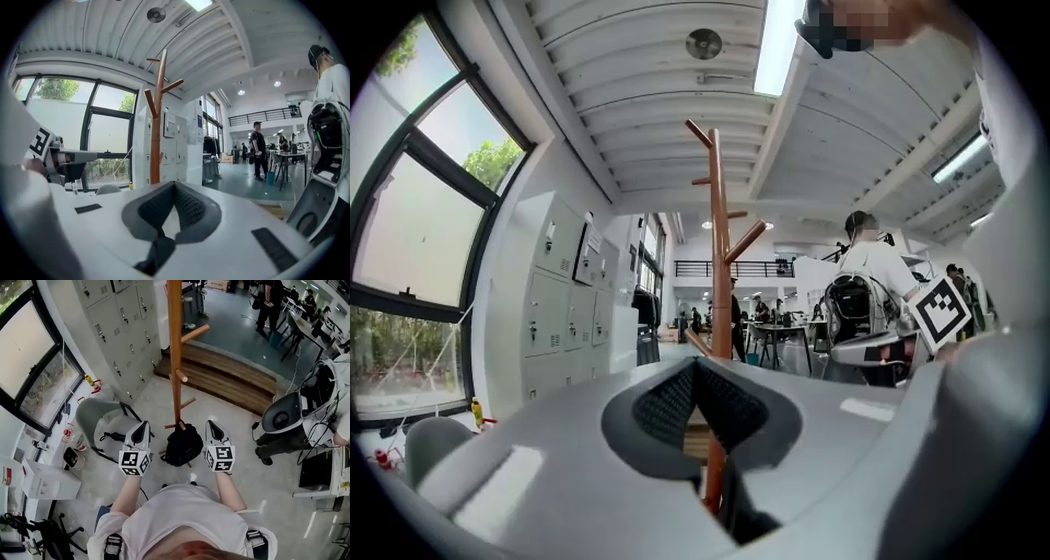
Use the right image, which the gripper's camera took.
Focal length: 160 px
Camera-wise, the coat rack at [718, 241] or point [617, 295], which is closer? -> The coat rack at [718, 241] is nearer.
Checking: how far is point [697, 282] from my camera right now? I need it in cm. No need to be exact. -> Point [697, 282] sits about 547 centimetres away.
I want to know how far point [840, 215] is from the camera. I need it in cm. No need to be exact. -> Close to 210 centimetres.
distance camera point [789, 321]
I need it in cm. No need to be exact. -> Its depth is about 252 centimetres.
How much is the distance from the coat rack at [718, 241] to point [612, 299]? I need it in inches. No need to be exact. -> Around 54 inches.
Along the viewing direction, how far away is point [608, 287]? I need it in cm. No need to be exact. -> Roughly 134 centimetres from the viewpoint.
